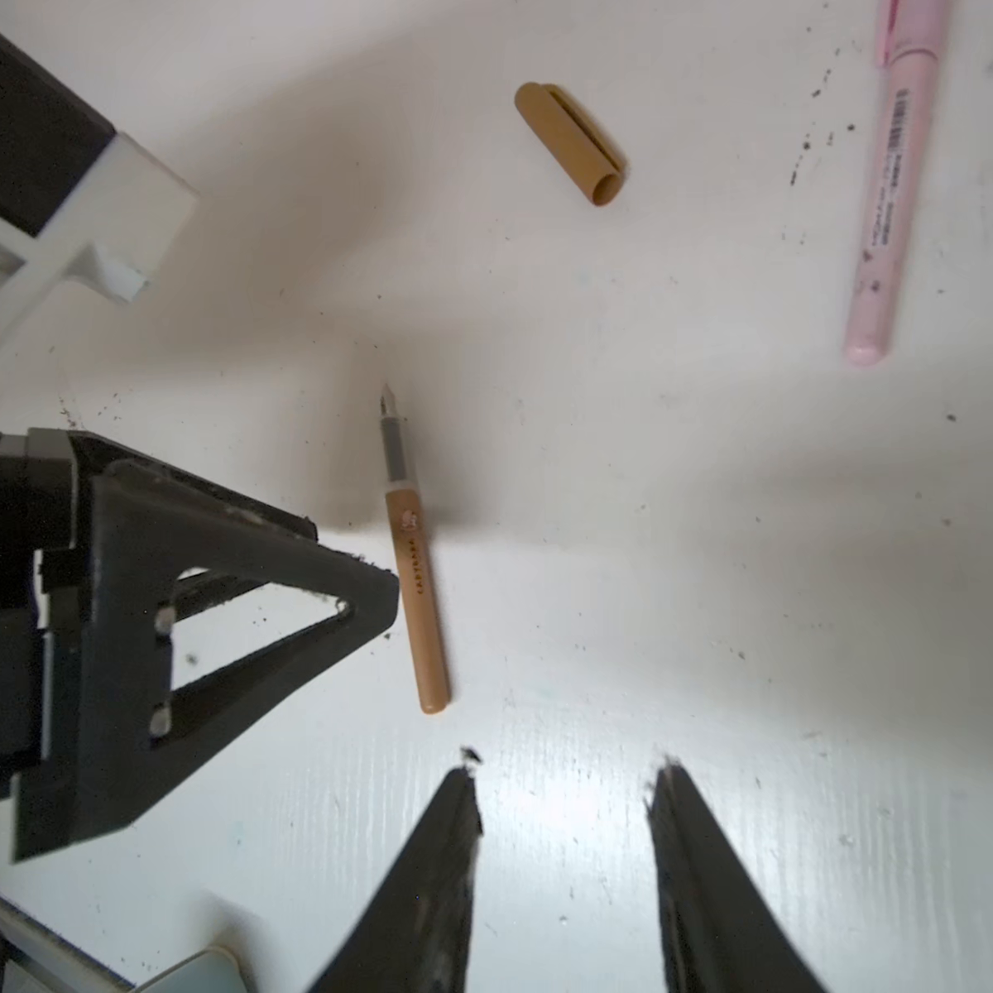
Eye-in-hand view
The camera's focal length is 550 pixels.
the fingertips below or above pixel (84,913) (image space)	above
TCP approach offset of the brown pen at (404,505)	13.0 cm
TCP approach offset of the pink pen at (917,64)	12.8 cm
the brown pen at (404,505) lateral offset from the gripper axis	6.0 cm left
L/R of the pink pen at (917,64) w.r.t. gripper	right
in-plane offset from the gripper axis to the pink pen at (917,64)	10.2 cm right; 11.6 cm up
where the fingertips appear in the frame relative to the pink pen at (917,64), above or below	below
